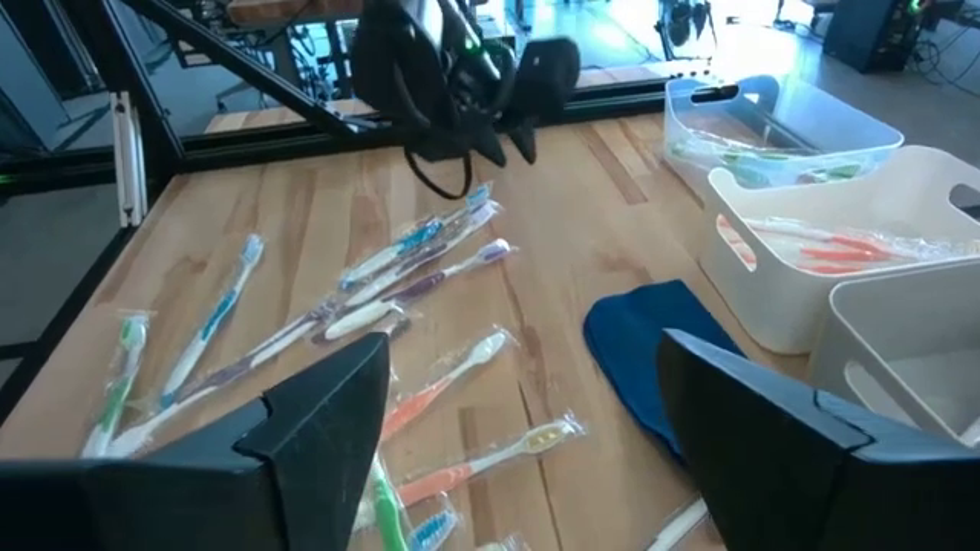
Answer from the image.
what's the side-to-side gap from the fingers to the blue-accented toothbrush near (253, 247)
Left: 23.6 centimetres.

how far in front of the tool tip is the blue-accented toothbrush near (253, 247), along the approach
35.8 centimetres.

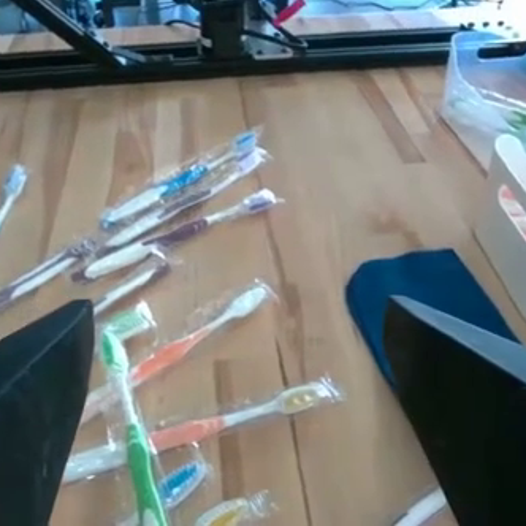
what's the side-to-side gap from the fingers to the blue-and-white toothbrush near (16, 179)
Left: 18.6 centimetres.

how far in front of the tool tip is the blue-and-white toothbrush near (16, 179), along the approach
37.6 centimetres.

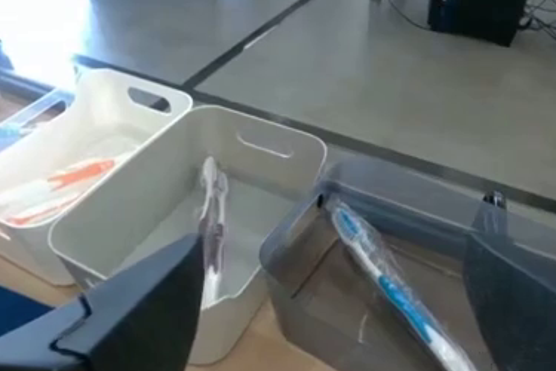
what's the side-to-side gap from the fingers to the grey bin near (386, 193)
Right: 5.8 centimetres.

how far in front of the tool tip is the toothbrush near (353, 229), along the approach
24.3 centimetres.

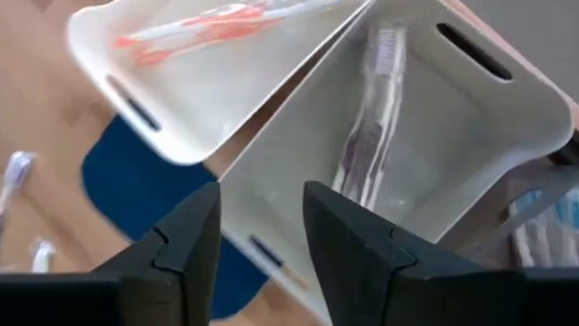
what's the side-to-side gap from the fingers to the white bin near (483, 121)
Right: 18.0 centimetres.

how far in front of the tool tip is the white bin near (483, 121), along the approach
16.5 centimetres.

